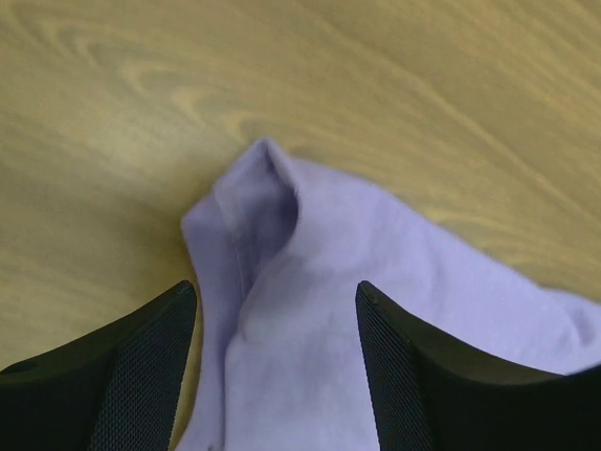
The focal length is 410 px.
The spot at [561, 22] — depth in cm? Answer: 23
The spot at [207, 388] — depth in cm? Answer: 19
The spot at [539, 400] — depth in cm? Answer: 4
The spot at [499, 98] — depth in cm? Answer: 22
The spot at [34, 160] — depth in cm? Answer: 16
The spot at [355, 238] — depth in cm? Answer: 18
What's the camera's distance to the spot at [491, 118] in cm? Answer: 22
